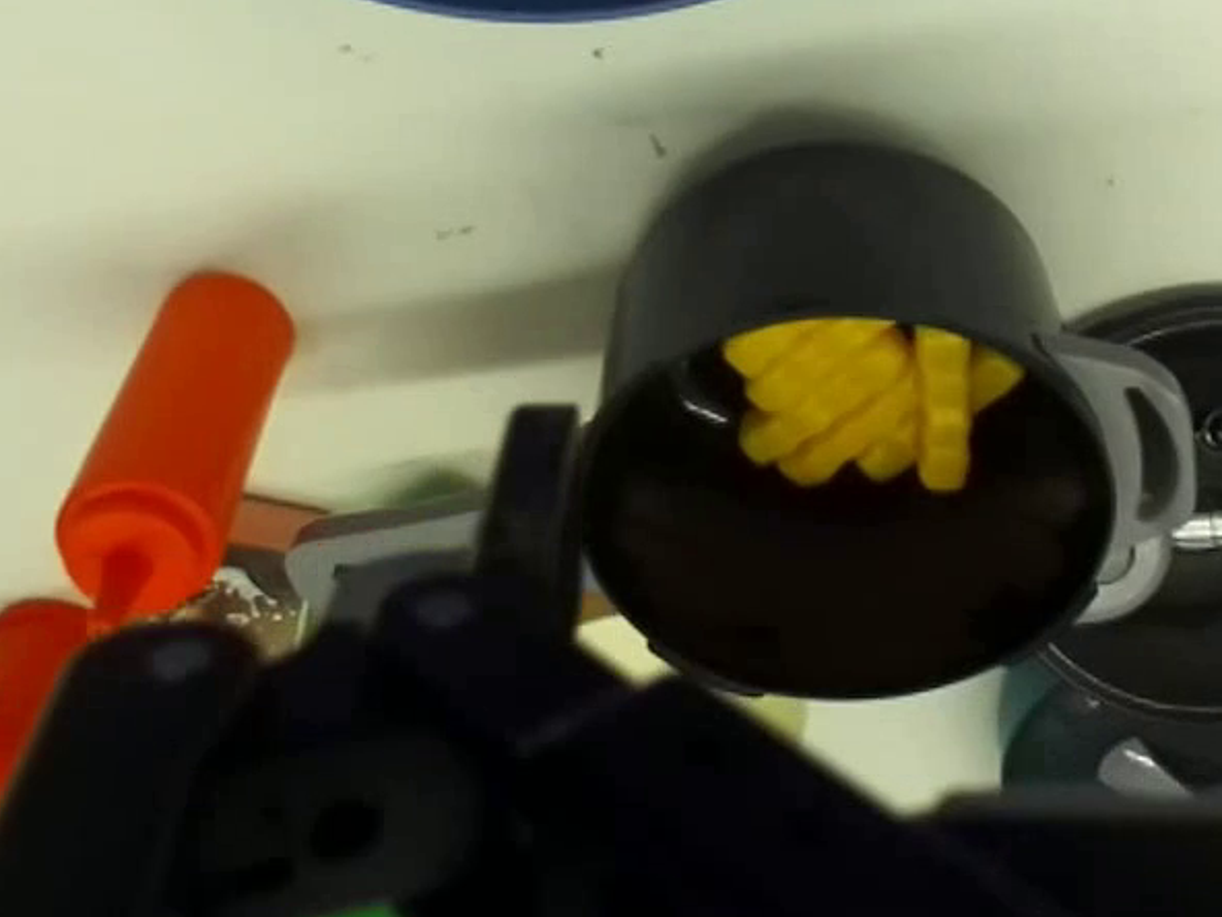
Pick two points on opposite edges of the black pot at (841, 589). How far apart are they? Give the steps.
True size ≈ 13.2 cm
Edges: (651, 226), (1033, 645)
Size in pixels = √((1033 - 651)² + (645 - 226)²) = 567 px
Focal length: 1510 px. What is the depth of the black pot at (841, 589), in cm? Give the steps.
Depth = focal length · true size / size in pixels = 1510 · 13.2 / 567 = 35.2 cm
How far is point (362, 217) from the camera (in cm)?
38.3
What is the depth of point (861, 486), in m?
0.405
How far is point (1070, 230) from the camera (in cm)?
38.3
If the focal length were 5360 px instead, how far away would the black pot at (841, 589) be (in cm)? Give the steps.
Depth = focal length · true size / size in pixels = 5360 · 13.2 / 567 = 124.8 cm
